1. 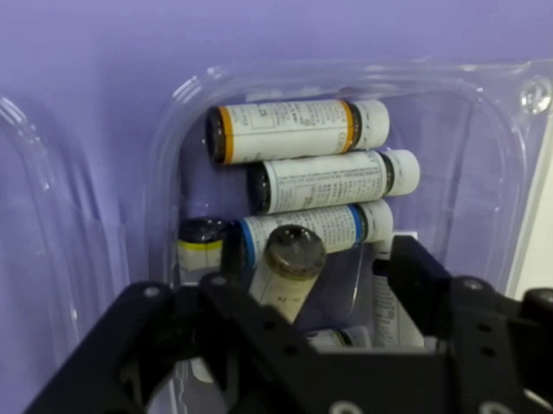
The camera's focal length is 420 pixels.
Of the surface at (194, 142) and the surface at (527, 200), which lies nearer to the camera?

the surface at (194, 142)

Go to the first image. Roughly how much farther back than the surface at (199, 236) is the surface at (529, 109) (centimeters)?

6.3cm

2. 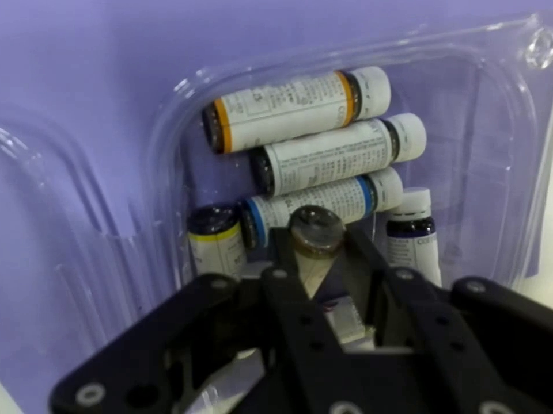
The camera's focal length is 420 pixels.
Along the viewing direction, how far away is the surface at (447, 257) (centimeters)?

27.4cm

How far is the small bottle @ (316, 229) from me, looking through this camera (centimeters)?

17.0cm

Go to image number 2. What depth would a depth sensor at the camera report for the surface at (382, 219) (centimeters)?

23.3cm

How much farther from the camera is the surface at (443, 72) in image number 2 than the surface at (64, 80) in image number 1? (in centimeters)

5.7cm

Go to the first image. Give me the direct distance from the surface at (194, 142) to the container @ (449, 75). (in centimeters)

13.3cm

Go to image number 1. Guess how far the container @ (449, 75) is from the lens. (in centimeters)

22.0cm

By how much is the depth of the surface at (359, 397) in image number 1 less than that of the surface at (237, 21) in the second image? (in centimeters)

9.5cm

